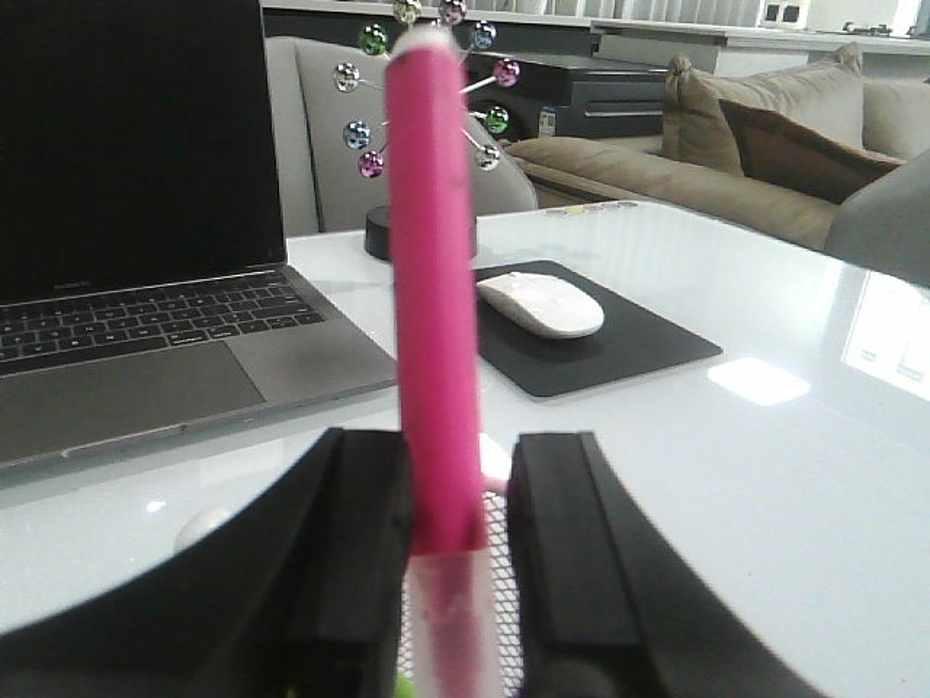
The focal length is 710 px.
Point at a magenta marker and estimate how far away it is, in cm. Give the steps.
Pixel: (430, 185)
Endpoints: (398, 365), (475, 360)
Size in pixels = sqrt((475 - 398)^2 + (365 - 360)^2) = 77 px
Actual size ≈ 1.2 cm
Distance = focal length * actual size / size in pixels = 710 * 1.2 / 77 = 11.1 cm
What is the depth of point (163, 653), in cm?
6.0
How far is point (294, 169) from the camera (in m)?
0.86
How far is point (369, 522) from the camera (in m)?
0.09
